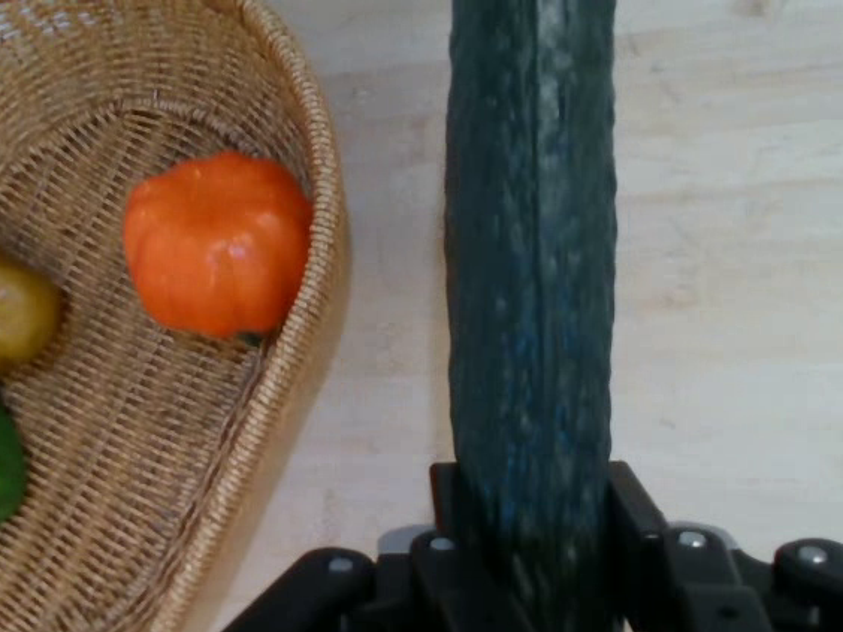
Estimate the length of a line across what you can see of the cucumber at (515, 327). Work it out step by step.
True span ≈ 2.9 cm
Edges: (449, 328), (611, 327)
Span in the image = sqrt((611 - 449)^2 + (328 - 327)^2) = 162 px
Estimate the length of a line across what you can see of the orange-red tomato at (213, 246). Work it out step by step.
True span ≈ 7.6 cm
Edges: (197, 332), (232, 153)
Span in the image = sqrt((232 - 197)^2 + (332 - 153)^2) = 182 px
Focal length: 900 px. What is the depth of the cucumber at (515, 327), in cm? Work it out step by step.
Distance = focal length * true span / span in the image = 900 * 2.9 / 162 = 16.1 cm
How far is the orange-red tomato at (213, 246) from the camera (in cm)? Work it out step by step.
Distance = focal length * true span / span in the image = 900 * 7.6 / 182 = 37.6 cm
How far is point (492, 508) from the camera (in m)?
0.16
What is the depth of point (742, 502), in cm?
34.1
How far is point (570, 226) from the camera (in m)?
0.15
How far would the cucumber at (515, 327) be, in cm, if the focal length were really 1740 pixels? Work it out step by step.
Distance = focal length * true span / span in the image = 1740 * 2.9 / 162 = 31.1 cm
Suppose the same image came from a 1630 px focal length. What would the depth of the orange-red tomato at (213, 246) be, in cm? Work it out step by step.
Distance = focal length * true span / span in the image = 1630 * 7.6 / 182 = 68.1 cm
